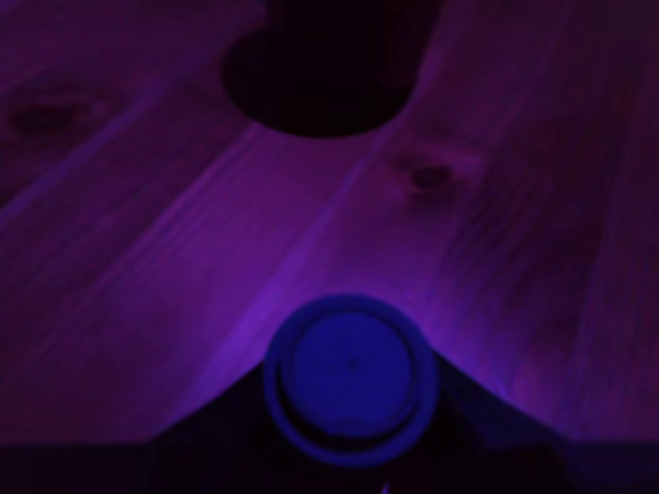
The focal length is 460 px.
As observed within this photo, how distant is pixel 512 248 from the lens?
0.521 ft

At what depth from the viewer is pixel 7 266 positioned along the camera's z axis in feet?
0.47

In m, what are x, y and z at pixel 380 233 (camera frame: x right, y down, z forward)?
(0.016, -0.006, 0.159)

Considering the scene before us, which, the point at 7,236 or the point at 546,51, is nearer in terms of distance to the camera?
the point at 7,236

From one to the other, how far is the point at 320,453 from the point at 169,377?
64 mm

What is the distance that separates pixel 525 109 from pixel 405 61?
56 mm

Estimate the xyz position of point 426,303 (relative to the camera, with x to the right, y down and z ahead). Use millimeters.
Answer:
(29, 16, 145)

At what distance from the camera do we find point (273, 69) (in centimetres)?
20.3

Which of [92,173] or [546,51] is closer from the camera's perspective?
[92,173]

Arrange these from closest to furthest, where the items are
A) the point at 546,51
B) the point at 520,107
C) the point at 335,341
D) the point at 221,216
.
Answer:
the point at 335,341 → the point at 221,216 → the point at 520,107 → the point at 546,51

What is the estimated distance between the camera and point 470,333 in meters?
0.14

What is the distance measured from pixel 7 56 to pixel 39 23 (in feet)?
0.08

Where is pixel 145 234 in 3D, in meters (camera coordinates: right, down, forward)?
(-0.061, -0.006, 0.152)

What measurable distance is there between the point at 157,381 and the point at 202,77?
5.10 inches

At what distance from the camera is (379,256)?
6.03 inches

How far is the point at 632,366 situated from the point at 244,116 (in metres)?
0.16

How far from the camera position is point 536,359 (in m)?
0.14

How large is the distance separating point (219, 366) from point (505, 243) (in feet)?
0.33

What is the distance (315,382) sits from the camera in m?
0.08

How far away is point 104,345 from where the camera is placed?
0.428 ft

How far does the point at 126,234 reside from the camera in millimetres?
151

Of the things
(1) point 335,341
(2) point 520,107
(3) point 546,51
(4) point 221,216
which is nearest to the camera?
(1) point 335,341

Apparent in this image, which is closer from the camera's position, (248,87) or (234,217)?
(234,217)
